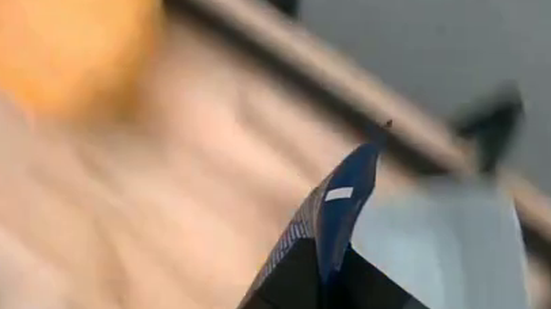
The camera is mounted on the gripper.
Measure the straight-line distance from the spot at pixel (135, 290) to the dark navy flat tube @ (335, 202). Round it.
29 centimeters.
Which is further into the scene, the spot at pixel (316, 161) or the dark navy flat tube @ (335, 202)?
The spot at pixel (316, 161).
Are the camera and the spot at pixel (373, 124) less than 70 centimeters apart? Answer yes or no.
Yes.
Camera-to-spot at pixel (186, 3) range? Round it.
38 centimeters.
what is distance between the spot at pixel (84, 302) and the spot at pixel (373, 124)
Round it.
27 centimeters.
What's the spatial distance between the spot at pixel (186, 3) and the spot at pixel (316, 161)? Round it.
17 centimeters.
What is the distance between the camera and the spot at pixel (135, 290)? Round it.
34 centimeters.
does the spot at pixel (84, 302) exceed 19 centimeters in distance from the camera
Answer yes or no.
Yes.
